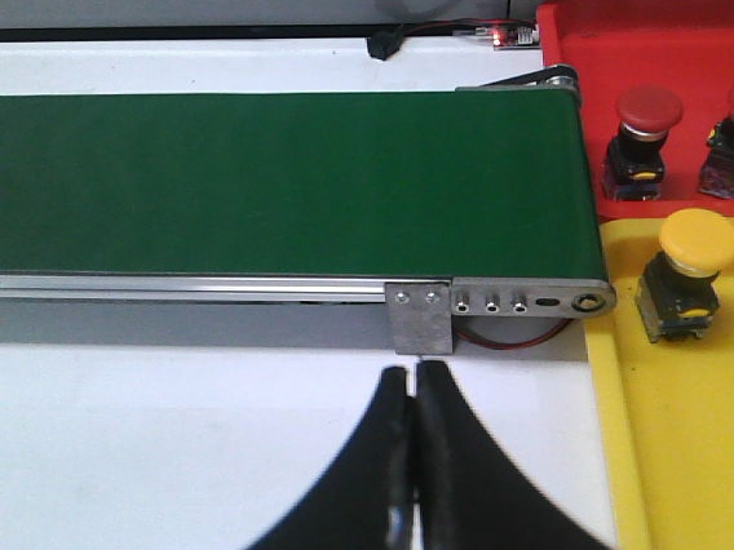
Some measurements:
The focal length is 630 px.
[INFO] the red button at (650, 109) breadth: 0.04 metres
